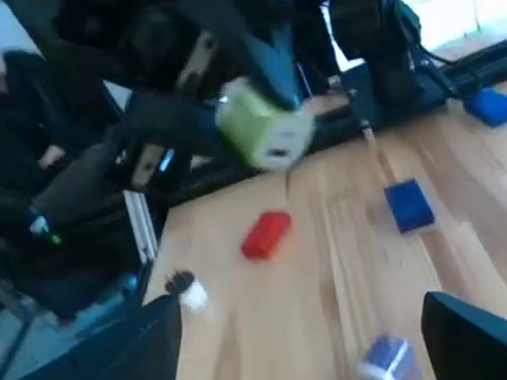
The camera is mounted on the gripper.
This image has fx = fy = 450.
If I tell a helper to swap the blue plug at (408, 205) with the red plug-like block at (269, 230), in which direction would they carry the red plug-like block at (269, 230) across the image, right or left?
Right.

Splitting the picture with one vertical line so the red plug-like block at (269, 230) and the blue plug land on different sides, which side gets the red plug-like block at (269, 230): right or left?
Left.

